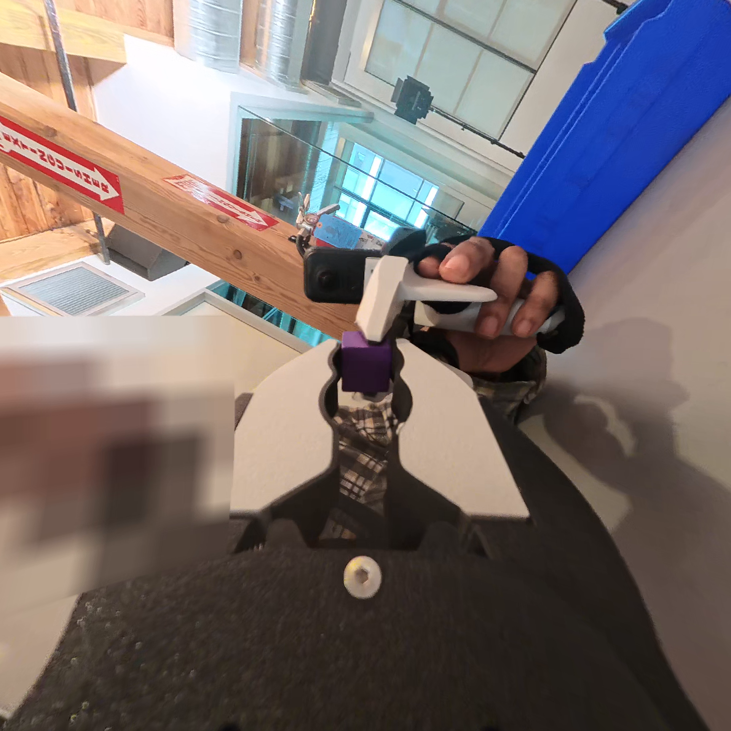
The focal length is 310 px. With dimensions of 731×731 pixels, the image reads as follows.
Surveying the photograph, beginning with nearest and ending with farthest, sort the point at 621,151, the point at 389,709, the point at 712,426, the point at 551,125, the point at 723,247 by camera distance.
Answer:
the point at 389,709 → the point at 712,426 → the point at 723,247 → the point at 621,151 → the point at 551,125

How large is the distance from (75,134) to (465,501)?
126.9 centimetres

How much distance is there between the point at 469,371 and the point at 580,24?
515.7 cm

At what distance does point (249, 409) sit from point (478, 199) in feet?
16.545

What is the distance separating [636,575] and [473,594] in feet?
0.594

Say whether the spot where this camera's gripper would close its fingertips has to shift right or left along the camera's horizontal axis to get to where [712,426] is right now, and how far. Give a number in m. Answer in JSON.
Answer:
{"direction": "right", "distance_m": 0.181}

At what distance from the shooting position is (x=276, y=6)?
234.5cm

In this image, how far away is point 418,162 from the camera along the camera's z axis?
4.289 metres

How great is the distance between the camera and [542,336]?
19.0 cm

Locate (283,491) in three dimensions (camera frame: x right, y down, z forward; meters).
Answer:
(-0.018, 0.027, 0.066)

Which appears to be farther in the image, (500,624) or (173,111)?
(173,111)

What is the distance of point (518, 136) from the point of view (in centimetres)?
385.5

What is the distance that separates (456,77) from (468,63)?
16.8cm

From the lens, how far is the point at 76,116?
88.7cm

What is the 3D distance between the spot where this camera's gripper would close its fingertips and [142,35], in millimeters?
3290

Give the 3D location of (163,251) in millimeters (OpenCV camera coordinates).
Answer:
(-1441, -814, 2188)

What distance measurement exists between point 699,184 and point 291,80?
3617 millimetres

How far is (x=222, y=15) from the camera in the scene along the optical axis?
2003 millimetres

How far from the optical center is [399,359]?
0.115 m

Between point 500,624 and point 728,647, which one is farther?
point 728,647

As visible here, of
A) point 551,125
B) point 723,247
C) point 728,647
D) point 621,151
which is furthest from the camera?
point 551,125

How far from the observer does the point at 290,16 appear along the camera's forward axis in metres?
2.421

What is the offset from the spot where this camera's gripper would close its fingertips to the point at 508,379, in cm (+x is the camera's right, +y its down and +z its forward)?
(13.0, 2.2, 13.6)

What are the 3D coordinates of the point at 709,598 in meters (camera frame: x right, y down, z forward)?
(0.145, 0.098, 0.130)

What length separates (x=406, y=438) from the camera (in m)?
0.080

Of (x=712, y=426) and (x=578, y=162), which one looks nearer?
(x=712, y=426)

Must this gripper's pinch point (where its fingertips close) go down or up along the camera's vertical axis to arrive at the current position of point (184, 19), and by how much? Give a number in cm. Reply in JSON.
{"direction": "up", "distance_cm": 218.4}
